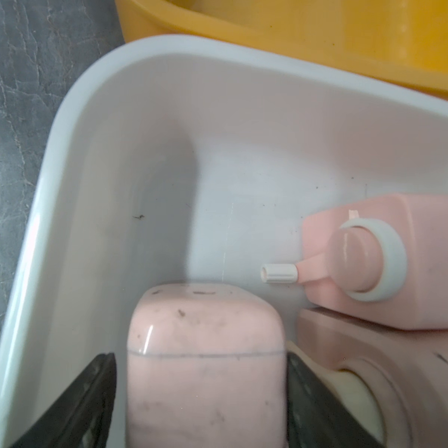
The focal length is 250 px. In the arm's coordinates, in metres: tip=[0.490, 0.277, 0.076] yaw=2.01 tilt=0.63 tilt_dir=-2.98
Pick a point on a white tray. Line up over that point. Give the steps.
White tray: pixel (209, 140)
Where the gripper would land: (197, 365)
Offset right in the picture ≈ 0.015 m
Offset up in the picture ≈ 0.105 m
Picture right, in the arm's axes = (cos(yaw), sin(yaw)) = (cos(2.01), sin(2.01)) = (-0.425, 0.905)
Picture up, in the arm's axes = (-sin(yaw), cos(yaw)) = (-0.905, -0.425)
Move = offset right × picture right + offset up × picture up = 0.015 × (-0.425, 0.905) + 0.105 × (-0.905, -0.425) = (-0.101, -0.031) m
Goal = tip + move = (0.490, 0.277) + (-0.101, -0.031) = (0.389, 0.246) m
Length of the move = √((-0.101)² + (-0.031)²) = 0.106 m
Lined up before the move (within 0.02 m)? 0.106 ≥ 0.02, so no
